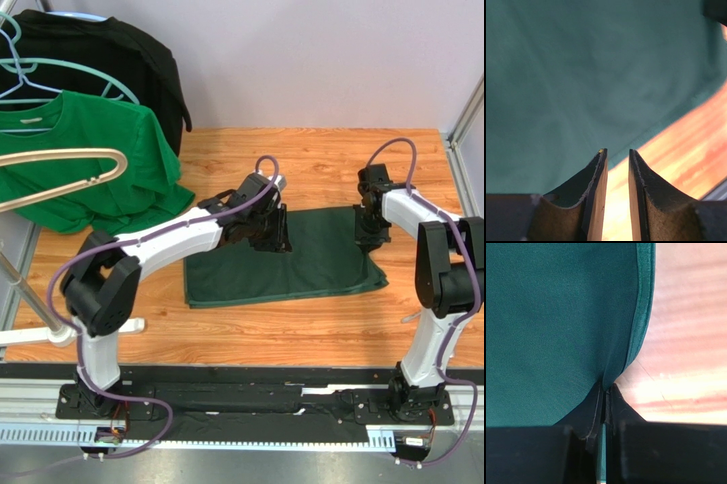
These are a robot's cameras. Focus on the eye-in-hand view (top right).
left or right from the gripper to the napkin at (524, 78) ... left
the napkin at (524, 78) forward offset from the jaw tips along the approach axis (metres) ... 0.07
